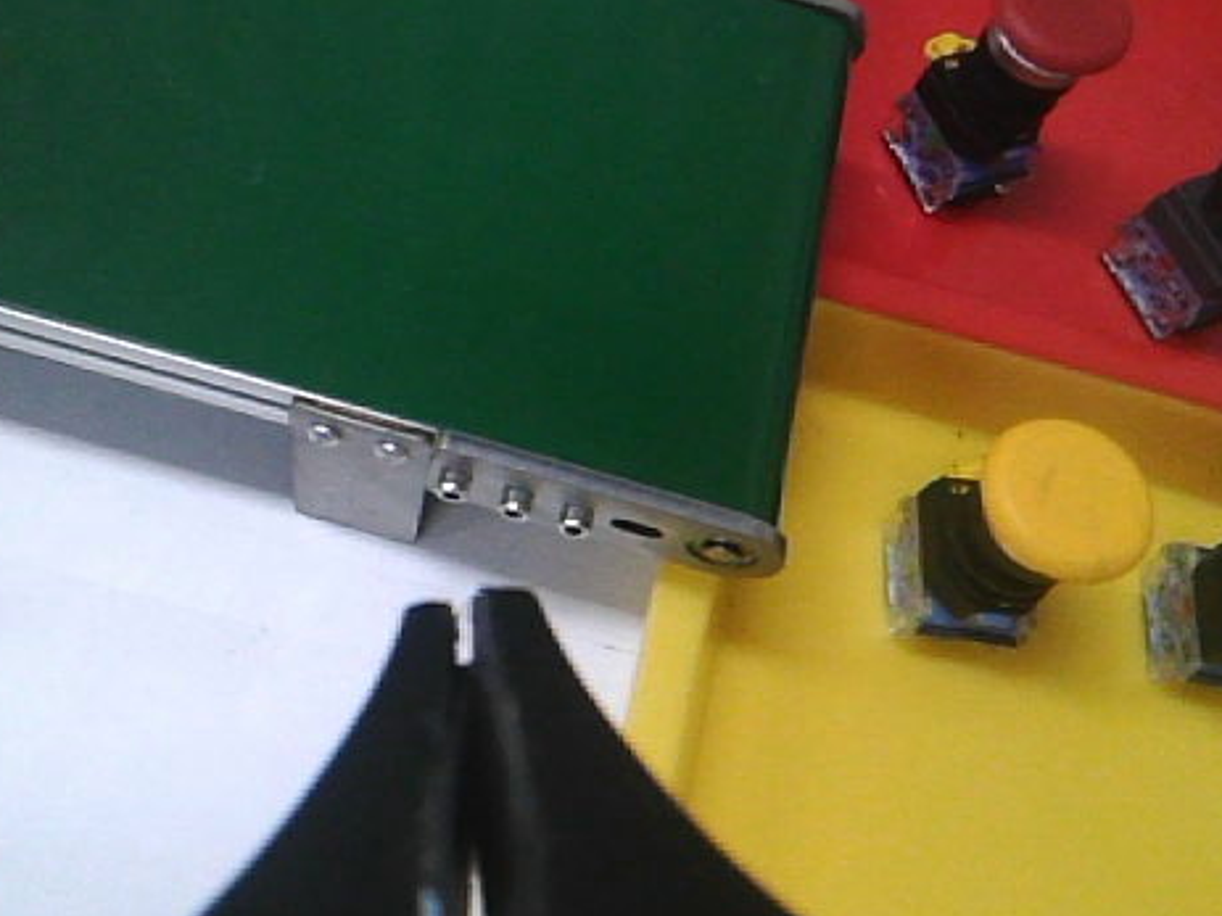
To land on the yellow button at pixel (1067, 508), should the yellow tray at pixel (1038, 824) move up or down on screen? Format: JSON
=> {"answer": "up"}
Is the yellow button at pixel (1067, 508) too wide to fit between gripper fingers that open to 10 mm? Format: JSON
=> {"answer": true}
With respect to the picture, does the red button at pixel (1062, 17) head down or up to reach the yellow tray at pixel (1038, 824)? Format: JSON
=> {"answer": "down"}
